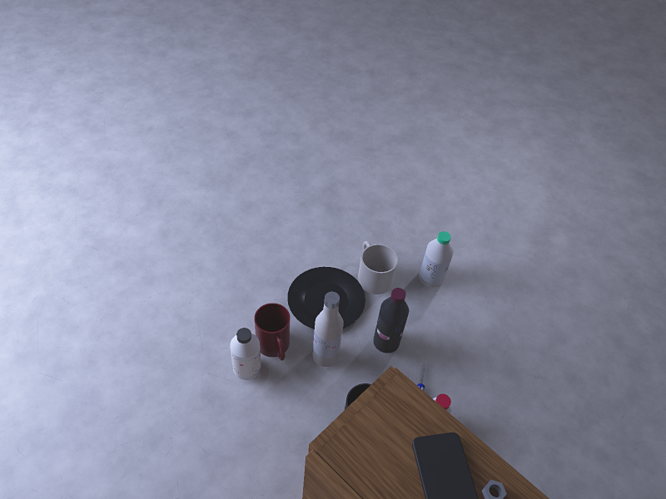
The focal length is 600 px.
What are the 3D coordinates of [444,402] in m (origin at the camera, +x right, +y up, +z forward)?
(0.222, -0.306, 1.208)

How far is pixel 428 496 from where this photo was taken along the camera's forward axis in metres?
0.788

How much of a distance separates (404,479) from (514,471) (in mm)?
153

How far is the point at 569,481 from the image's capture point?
1.229m

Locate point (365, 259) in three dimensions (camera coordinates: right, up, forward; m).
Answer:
(0.080, -0.026, 1.503)

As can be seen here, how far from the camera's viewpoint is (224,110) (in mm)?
1902

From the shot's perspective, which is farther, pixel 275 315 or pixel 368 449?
pixel 275 315

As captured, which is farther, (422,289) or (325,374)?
(422,289)

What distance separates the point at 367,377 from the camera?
1.348 m

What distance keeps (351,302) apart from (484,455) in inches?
26.29

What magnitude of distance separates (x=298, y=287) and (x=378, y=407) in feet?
2.098

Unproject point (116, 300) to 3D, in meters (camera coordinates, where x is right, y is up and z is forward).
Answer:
(-0.515, -0.121, 1.432)

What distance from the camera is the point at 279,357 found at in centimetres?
133.1

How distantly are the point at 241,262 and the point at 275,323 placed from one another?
218mm

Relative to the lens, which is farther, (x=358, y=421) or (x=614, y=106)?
(x=614, y=106)

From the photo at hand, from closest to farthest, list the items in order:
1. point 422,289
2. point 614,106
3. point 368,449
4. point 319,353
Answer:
point 368,449
point 319,353
point 422,289
point 614,106

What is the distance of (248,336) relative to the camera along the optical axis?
1231 millimetres

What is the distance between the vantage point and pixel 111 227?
61.91 inches

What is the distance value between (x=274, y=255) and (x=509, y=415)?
0.677 meters

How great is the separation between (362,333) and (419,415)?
55.7cm

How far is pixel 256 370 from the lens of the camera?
51.74 inches

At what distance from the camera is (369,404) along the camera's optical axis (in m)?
0.872

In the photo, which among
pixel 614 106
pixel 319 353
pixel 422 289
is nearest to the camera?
pixel 319 353
